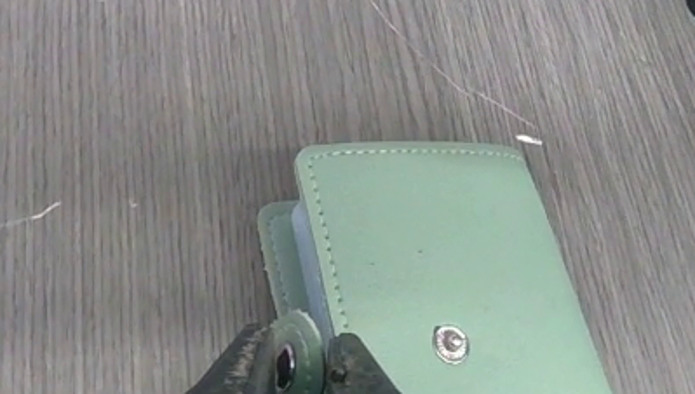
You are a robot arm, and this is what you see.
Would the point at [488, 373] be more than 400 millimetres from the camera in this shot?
No.
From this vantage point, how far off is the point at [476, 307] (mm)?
176 millimetres.
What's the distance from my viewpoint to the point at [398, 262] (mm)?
174 millimetres.
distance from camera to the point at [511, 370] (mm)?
170 millimetres.
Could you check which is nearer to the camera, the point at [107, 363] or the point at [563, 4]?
The point at [107, 363].
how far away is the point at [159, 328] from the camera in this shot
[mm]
184 millimetres.
